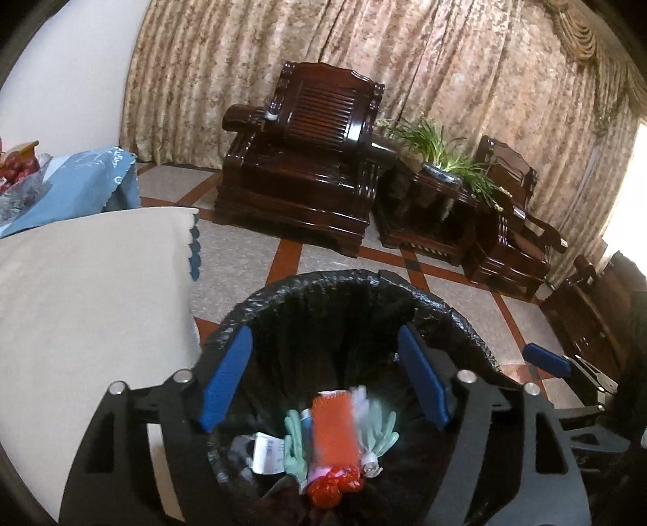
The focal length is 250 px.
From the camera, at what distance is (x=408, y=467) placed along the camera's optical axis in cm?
26.4

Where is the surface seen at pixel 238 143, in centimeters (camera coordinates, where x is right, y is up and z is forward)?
(-43.3, 61.2, 108.1)

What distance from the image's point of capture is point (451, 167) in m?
1.304

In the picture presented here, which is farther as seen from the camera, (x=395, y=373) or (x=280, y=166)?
(x=280, y=166)

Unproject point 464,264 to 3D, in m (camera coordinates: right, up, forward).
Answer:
(0.985, 0.012, 1.566)

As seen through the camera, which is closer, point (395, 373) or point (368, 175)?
point (395, 373)

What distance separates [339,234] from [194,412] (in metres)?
1.214

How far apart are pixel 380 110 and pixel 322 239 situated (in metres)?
1.108

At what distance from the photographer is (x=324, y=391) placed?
0.387 meters

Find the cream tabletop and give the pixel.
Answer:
[80, 292]

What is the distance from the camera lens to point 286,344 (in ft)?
0.922

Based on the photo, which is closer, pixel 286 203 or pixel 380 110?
pixel 286 203

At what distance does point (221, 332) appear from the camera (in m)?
0.198

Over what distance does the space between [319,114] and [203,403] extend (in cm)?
173.4

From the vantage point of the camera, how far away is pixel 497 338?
3.603ft

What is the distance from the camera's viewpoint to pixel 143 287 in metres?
0.241

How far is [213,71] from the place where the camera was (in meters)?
1.363

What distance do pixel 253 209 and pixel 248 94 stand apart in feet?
3.697
